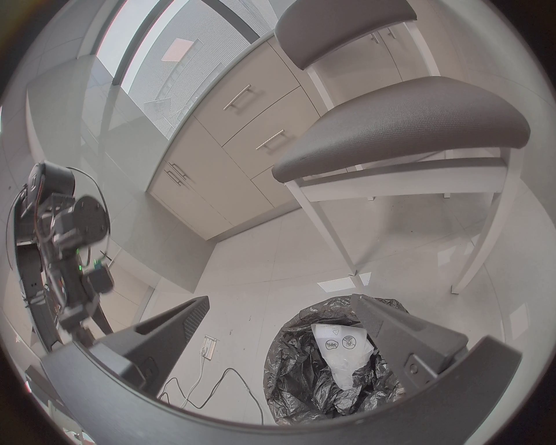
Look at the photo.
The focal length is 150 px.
Prompt: quick check: the surface at (304, 231) or the surface at (284, 304) closer to cam?
Response: the surface at (284, 304)

Prompt: Depth estimate for the surface at (342, 309), please. [cm] Roughly is fine.
Response: 21 cm

Prompt: Estimate the distance between the camera and the surface at (407, 214). [cm] Roughly is fine.
Response: 46 cm

Prompt: What is the true 3D distance from the surface at (211, 122) to the surface at (342, 309)? [cm] Roughly is fine.
Response: 81 cm

Prompt: Can you tell how far the surface at (398, 114) is from the camera? [cm] Roughly is fine.
Response: 11 cm

Prompt: At what distance from the camera does the surface at (169, 266) appear? [cm] Roughly is fine.
Response: 94 cm

Prompt: Would you say the surface at (211, 122) sits under 30 cm away from the camera? (yes/no)
Response: no

